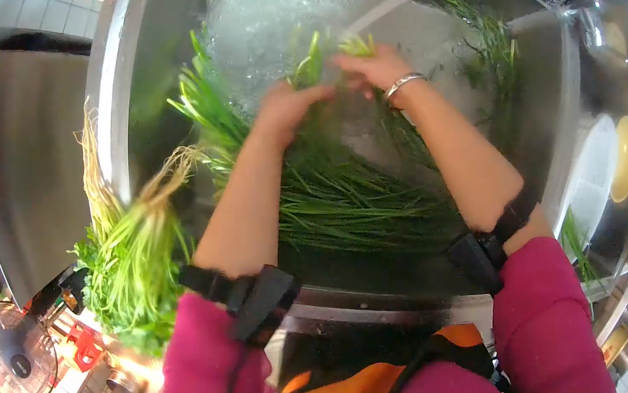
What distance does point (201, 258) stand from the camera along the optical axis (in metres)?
0.228

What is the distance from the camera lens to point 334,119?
0.332m

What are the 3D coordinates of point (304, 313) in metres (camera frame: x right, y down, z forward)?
(-0.011, 0.136, 0.282)

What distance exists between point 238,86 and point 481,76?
14.18 inches

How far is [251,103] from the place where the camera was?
318mm

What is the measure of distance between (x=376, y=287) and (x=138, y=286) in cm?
29.4

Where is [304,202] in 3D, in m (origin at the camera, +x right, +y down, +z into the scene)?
(-0.012, 0.007, 0.336)

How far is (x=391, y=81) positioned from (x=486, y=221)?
180mm

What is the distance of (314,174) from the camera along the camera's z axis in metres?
0.334

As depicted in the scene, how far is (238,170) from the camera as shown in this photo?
0.845ft

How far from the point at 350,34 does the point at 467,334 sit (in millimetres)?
386

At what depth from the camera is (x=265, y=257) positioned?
24.8cm

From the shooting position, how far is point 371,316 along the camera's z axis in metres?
0.283

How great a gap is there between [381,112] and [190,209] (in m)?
0.329

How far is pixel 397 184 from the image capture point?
341 millimetres

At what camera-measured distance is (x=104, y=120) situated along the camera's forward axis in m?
0.215

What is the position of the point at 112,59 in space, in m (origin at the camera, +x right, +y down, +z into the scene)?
(-0.224, -0.154, 0.193)
